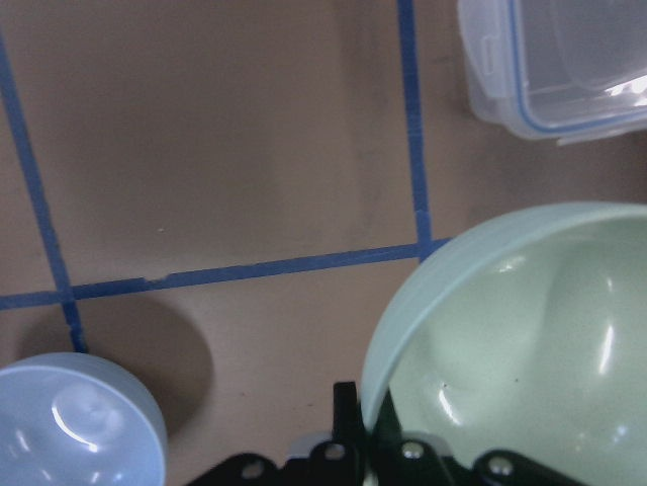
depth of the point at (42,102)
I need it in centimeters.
28.4 centimeters or so.
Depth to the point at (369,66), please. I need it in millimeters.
288 millimeters or so.
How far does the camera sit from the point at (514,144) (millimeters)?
It's about 306 millimeters away.
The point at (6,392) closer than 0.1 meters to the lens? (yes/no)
no
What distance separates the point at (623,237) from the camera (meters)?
Maybe 0.155 meters.
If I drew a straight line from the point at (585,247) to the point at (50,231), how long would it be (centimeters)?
roughly 30.5 centimeters
